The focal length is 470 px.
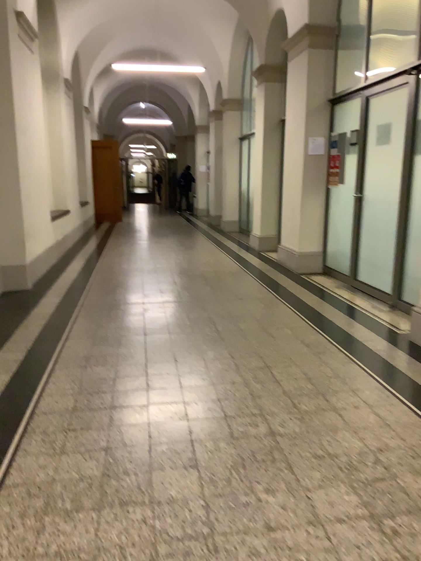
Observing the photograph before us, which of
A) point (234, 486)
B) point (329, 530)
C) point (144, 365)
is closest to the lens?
point (329, 530)

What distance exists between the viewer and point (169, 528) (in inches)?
65.4

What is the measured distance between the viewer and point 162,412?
2496 millimetres

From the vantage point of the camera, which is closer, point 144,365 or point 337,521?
point 337,521

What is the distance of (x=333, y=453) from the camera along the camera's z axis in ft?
6.94

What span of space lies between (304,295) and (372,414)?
2.49 m

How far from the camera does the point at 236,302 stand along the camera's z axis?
4.68m

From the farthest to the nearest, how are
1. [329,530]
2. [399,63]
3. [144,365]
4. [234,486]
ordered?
[399,63], [144,365], [234,486], [329,530]

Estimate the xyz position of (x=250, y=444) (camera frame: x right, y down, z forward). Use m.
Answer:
(0.19, 0.80, 2.19)

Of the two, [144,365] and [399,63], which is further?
[399,63]

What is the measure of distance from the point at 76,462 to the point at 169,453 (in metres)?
0.40

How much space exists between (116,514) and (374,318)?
311 cm

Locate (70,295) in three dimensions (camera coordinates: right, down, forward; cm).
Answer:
(-147, 23, 489)

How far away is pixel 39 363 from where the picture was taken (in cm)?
316

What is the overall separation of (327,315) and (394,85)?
2.28m

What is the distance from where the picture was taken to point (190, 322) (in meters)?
4.07

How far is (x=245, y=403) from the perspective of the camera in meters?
2.60

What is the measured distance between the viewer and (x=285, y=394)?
2705 millimetres

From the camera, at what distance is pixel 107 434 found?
2273mm

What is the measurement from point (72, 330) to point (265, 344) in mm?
1581

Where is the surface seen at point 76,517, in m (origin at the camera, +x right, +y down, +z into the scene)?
(-0.49, 0.89, 1.71)

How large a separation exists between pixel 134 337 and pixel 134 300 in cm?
108
